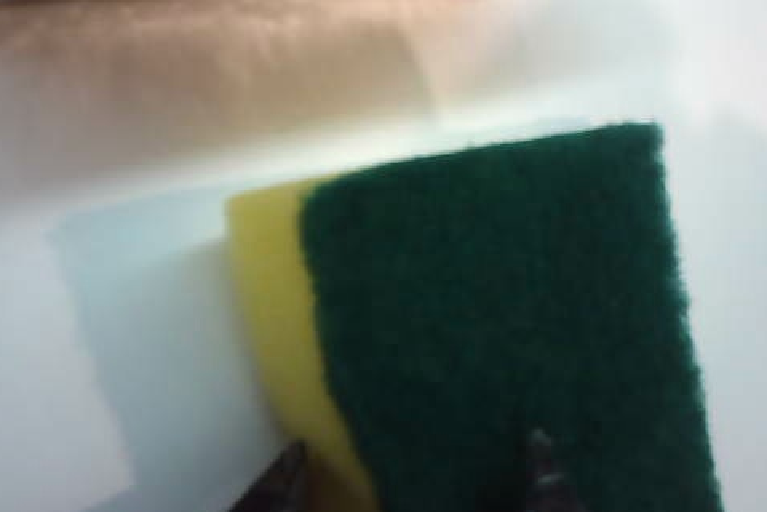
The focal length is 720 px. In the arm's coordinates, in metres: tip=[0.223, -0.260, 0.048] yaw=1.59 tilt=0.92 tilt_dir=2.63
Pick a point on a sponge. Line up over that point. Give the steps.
Sponge: at (451, 304)
Spot straight below the gripper: (417, 470)
Error right in the image ~ 0.000 m
Error up in the image ~ 0.021 m
Image right, in the arm's axes = (cos(yaw), sin(yaw)) = (cos(1.59), sin(1.59)) = (-0.019, 1.000)
Image up, in the arm's axes = (-sin(yaw), cos(yaw)) = (-1.000, -0.019)
Move = error right * image right + error up * image up = 0.000 * (-0.019, 1.000) + 0.021 * (-1.000, -0.019) = (-0.021, 0.000) m
Target = tip + move = (0.223, -0.260) + (-0.021, 0.000) = (0.202, -0.260) m
Length of the move = sqrt((-0.021)**2 + 0.000**2) = 0.021 m
Already lined up (within 0.02 m)? 0.021 >= 0.02, so no
